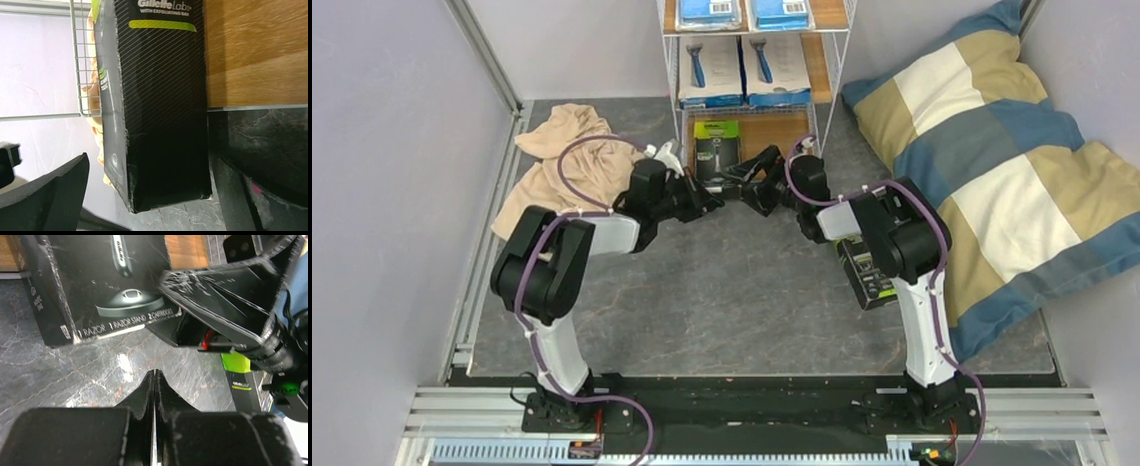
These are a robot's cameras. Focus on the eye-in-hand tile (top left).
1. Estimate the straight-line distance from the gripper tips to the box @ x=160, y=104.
~1.8 inches
